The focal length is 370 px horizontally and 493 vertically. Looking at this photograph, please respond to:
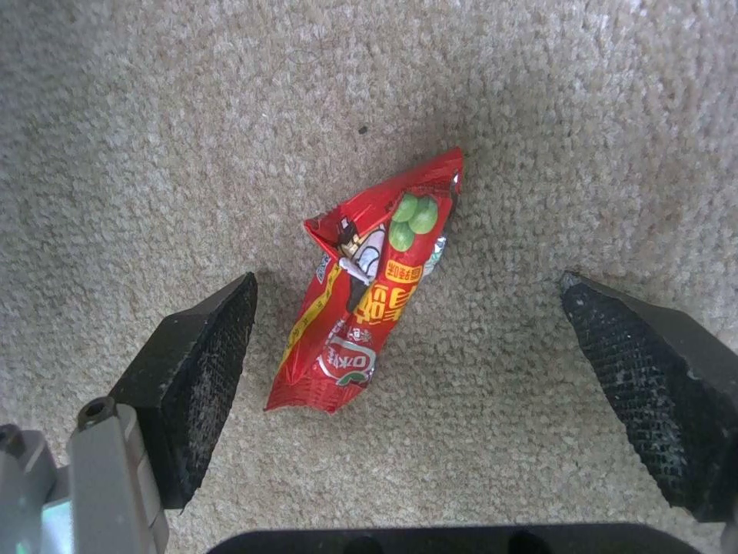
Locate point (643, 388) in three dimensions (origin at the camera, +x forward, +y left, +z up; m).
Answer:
(0.086, -0.063, -0.019)

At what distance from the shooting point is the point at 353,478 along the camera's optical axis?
147 millimetres

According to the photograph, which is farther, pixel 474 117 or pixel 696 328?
pixel 474 117

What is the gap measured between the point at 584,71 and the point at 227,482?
6.73 inches

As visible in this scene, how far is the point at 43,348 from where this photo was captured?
0.16 metres

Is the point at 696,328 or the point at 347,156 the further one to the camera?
the point at 347,156

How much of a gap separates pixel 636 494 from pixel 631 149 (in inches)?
3.56

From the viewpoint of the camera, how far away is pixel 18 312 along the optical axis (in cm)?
15.4

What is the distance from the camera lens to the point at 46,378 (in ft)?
0.52

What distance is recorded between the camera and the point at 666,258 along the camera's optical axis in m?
0.11

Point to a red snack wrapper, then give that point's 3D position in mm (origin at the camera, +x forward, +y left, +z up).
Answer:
(367, 289), at (113, 1, -3)

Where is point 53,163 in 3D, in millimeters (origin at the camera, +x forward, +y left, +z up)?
(136, 117, 31)

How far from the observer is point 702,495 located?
73mm

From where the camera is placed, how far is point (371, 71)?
0.12 m

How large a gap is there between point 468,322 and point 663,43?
0.263ft

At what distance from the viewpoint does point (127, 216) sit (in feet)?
0.45

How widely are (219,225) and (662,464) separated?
0.14m
